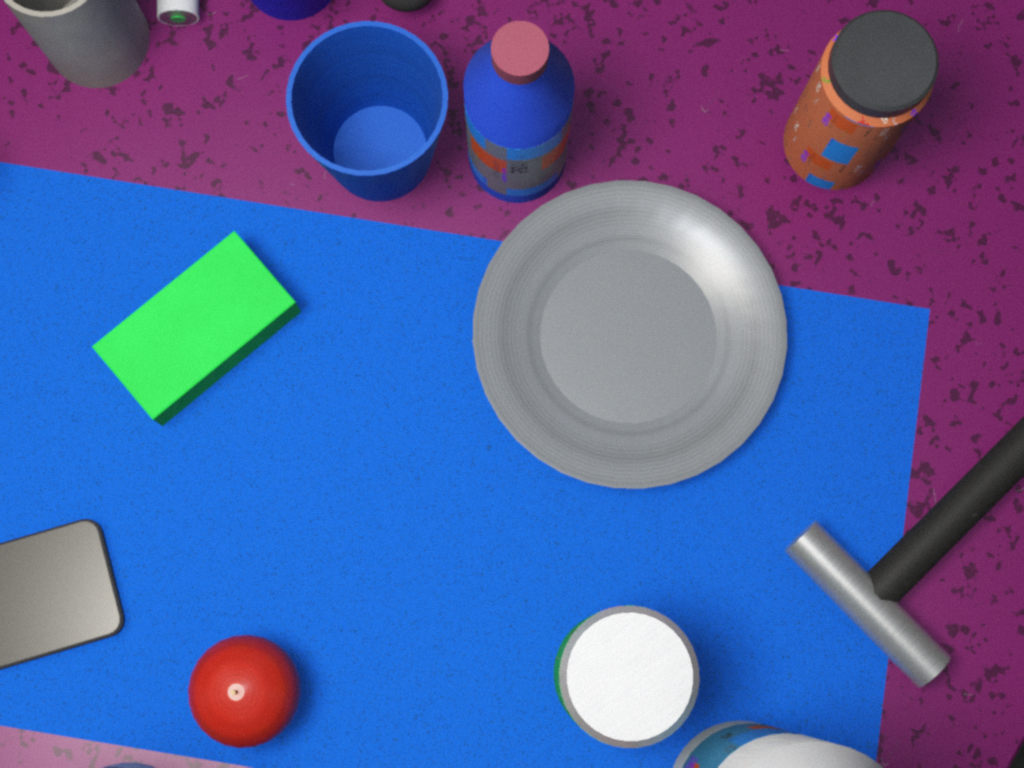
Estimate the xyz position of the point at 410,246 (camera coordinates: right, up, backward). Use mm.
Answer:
(-63, 85, -980)

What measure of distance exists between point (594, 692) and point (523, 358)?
224mm

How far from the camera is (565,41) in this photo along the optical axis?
100.3cm

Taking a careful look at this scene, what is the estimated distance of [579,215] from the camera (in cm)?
97.0

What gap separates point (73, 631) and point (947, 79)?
63.7 cm

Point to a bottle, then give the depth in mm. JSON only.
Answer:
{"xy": [518, 113], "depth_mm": 847}

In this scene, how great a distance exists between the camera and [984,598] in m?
0.945

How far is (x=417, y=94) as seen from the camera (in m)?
0.955

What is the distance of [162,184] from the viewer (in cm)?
98.6

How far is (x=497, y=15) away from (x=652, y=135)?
126 mm

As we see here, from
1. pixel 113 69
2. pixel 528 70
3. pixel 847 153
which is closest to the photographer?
pixel 528 70

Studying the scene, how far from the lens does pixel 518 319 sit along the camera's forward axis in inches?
37.88

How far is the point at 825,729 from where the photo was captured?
931 mm

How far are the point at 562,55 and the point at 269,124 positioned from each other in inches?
8.70

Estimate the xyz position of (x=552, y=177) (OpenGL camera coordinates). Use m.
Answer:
(0.025, 0.126, -0.961)

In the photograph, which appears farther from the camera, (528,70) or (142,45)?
(142,45)

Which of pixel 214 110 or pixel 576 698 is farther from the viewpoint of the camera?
pixel 214 110

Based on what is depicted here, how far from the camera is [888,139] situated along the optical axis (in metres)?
0.892

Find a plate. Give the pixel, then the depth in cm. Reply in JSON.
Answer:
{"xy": [629, 334], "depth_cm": 96.7}
